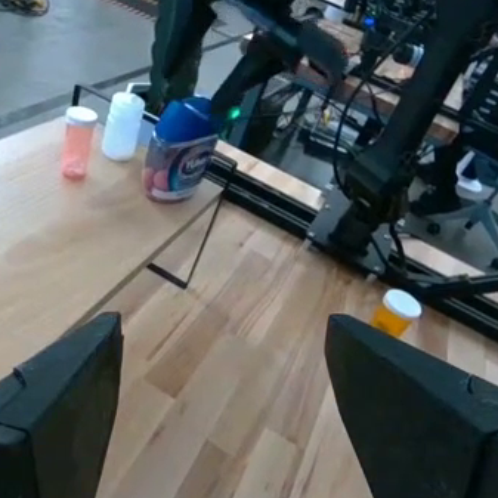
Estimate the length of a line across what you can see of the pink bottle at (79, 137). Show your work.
True size ~ 6.6 cm
Opposite edges: (75, 179), (82, 107)
Apparent size = sqrt((82 - 75)**2 + (179 - 107)**2) = 72 px
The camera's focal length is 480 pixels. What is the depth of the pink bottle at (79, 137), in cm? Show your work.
Depth = focal length * true size / apparent size = 480 * 6.6 / 72 = 44.0 cm
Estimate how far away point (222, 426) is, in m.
0.462
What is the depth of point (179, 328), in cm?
54.2
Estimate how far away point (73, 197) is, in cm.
42.4
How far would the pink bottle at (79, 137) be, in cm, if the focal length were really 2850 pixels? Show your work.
Depth = focal length * true size / apparent size = 2850 * 6.6 / 72 = 261.2 cm
